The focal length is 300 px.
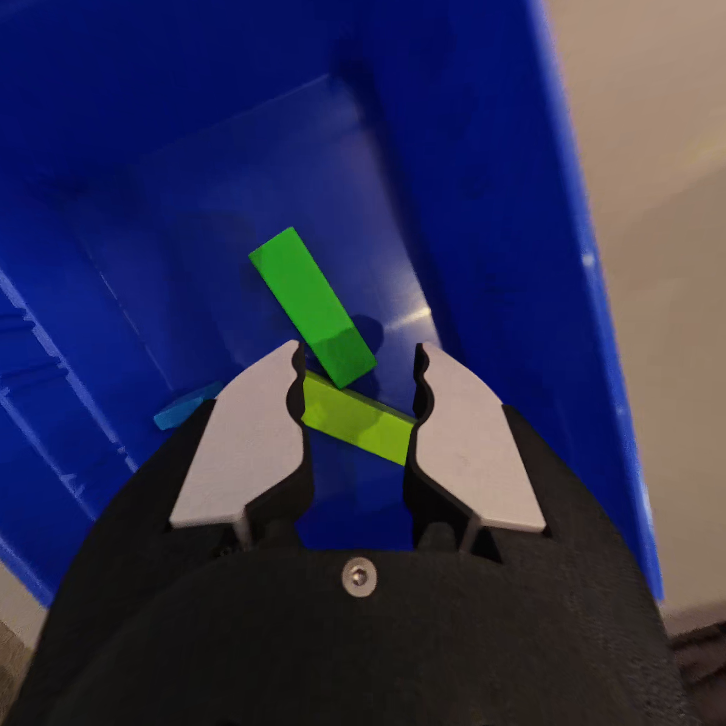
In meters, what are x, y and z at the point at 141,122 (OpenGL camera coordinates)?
(-0.103, 0.112, -0.142)

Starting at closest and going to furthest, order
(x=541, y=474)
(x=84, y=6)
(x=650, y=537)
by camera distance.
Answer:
1. (x=541, y=474)
2. (x=84, y=6)
3. (x=650, y=537)

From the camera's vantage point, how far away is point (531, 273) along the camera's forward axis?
0.368 ft

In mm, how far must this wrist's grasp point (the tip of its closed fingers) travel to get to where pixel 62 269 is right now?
157

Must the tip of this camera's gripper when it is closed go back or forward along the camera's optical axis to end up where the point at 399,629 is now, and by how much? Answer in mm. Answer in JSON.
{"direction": "back", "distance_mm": 101}

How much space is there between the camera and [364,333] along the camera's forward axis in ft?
0.637

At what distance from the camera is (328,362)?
0.180m

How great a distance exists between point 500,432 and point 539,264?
0.063 m

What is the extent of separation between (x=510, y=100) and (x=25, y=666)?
2.231m

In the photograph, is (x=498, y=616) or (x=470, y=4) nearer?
(x=498, y=616)

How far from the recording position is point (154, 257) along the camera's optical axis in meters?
0.175

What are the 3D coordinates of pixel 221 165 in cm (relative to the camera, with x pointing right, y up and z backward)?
(-7.7, 10.8, -16.6)

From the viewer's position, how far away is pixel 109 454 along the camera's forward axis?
144 millimetres

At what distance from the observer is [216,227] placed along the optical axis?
0.174m

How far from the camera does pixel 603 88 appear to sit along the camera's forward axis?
0.170m

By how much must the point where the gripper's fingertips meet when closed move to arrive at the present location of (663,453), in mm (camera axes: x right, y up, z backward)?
(228, -76, -86)

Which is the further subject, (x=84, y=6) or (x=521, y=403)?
(x=521, y=403)

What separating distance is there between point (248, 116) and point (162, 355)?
0.144 metres

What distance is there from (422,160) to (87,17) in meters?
0.128

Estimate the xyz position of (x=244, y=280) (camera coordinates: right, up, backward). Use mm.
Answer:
(-71, 49, -182)

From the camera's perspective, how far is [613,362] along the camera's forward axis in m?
0.098

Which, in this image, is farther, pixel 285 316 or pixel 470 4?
pixel 285 316

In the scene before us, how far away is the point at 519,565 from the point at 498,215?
113mm

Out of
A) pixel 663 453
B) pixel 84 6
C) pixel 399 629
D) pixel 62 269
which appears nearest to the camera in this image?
pixel 399 629

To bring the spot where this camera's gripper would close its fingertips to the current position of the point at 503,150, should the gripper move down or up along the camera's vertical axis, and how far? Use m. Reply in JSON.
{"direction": "up", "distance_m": 0.062}

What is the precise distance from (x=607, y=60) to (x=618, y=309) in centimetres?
14.0

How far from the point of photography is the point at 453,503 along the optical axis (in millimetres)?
65
